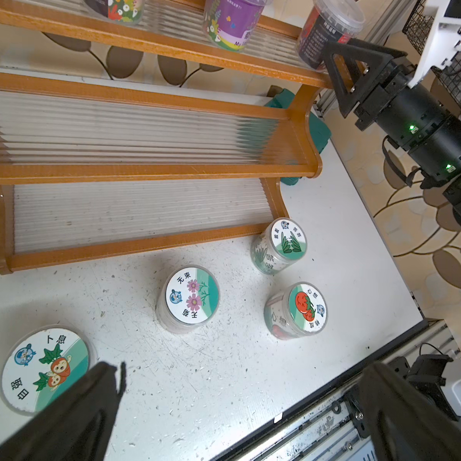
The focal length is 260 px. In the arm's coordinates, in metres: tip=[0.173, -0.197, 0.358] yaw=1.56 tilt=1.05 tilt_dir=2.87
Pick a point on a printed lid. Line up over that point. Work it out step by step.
Printed lid: at (45, 369)
Where the gripper would land: (141, 385)
Offset right in the picture ≈ -0.108 m
Offset up in the picture ≈ 0.013 m
Picture right, in the arm's axes = (cos(yaw), sin(yaw)) = (cos(1.56), sin(1.56)) = (0.011, 1.000)
Picture up, in the arm's axes = (-sin(yaw), cos(yaw)) = (-1.000, 0.011)
Move = offset right × picture right + offset up × picture up = -0.108 × (0.011, 1.000) + 0.013 × (-1.000, 0.011) = (-0.014, -0.108) m
Target = tip + move = (0.173, -0.197) + (-0.014, -0.108) = (0.159, -0.305) m
Length of the move = √((-0.014)² + (-0.108)²) = 0.109 m
Lined up already (within 0.02 m)? 0.109 ≥ 0.02, so no
